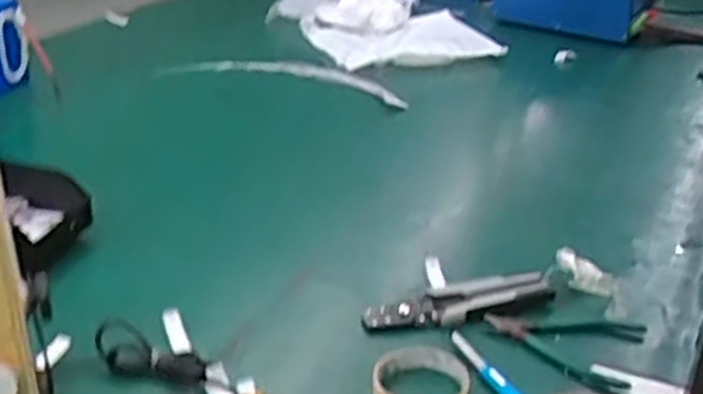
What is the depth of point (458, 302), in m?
0.823
